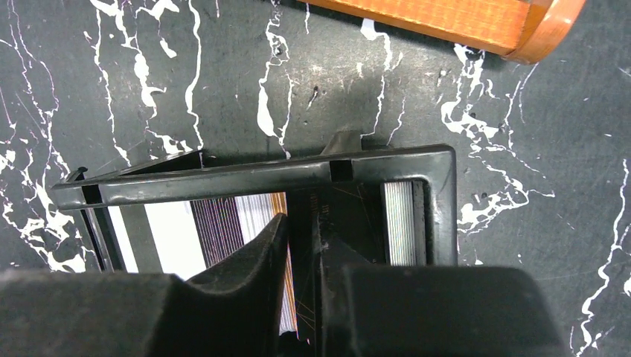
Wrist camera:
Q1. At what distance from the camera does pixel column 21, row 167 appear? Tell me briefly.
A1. 20.5 cm from the camera.

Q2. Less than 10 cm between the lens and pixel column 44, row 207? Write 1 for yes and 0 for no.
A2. 0

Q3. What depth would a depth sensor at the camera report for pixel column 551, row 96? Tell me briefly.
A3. 15.9 cm or so.

